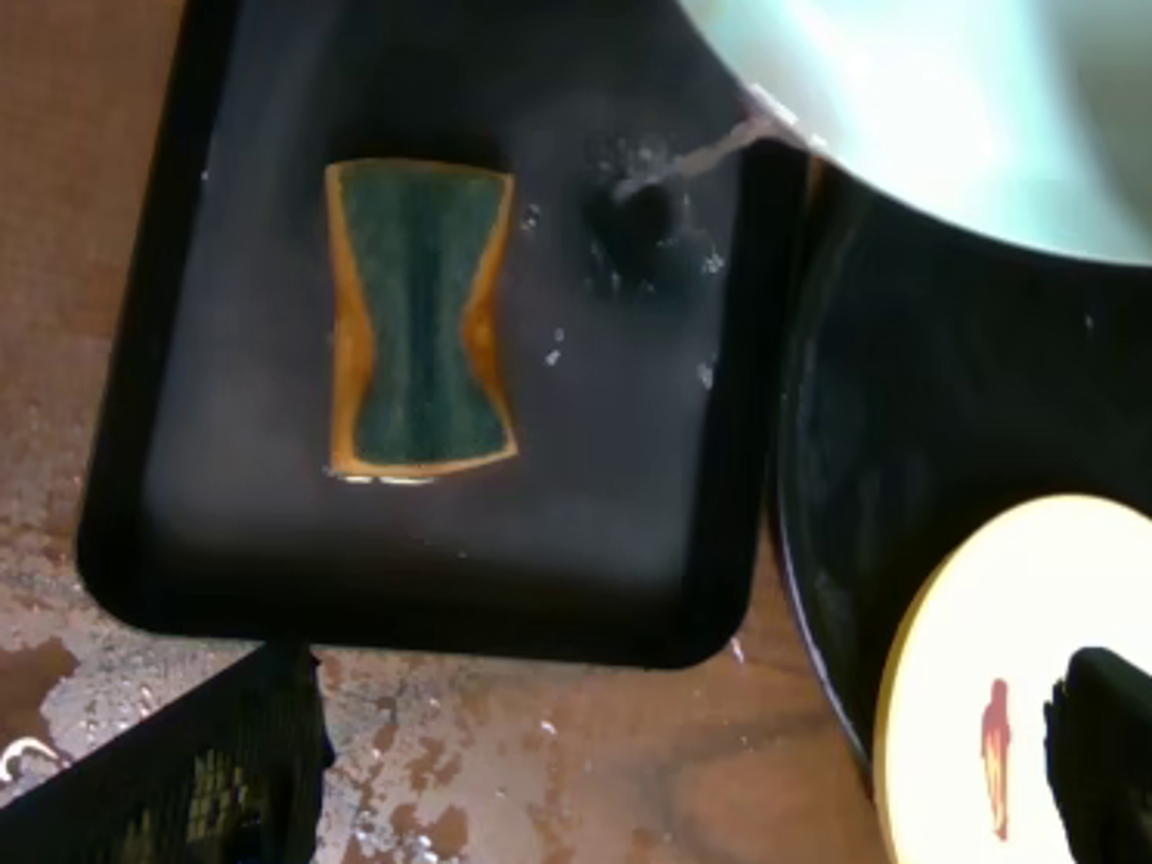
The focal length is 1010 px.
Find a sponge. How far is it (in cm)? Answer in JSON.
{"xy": [422, 422], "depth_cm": 29.1}
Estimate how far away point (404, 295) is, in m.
0.291
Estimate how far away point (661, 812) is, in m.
0.343
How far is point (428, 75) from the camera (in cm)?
32.6
